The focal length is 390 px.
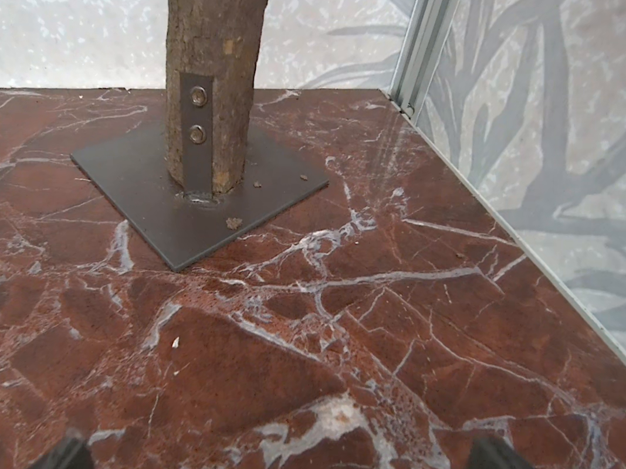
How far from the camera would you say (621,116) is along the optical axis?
309 mm

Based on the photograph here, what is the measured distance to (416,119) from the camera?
521 millimetres

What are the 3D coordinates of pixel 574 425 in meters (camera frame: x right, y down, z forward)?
(0.129, 0.089, 0.213)

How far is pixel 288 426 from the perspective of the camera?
0.184 meters

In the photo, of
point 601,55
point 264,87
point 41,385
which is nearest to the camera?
point 41,385

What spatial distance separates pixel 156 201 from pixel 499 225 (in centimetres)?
25.8

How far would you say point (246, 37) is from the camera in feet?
0.747

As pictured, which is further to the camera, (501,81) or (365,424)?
(501,81)

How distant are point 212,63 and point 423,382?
203 mm

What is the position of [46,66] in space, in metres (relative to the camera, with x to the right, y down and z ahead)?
(-0.270, -0.159, 0.374)

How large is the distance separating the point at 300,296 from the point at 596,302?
248 mm

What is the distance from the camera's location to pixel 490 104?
1.367ft

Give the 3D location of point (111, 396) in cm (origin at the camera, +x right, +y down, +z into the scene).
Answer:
(-9.4, 7.0, 17.6)

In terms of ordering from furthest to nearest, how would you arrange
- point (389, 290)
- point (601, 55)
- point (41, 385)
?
point (601, 55)
point (389, 290)
point (41, 385)

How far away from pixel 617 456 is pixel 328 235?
18.3 cm

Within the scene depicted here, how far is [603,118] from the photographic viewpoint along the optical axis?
0.319m

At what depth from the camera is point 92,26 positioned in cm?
36.7

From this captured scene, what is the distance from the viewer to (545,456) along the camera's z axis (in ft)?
0.653

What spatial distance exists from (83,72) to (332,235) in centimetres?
31.7

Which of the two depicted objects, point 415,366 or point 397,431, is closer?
point 397,431

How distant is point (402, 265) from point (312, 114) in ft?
0.635

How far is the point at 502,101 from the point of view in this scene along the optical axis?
0.403m
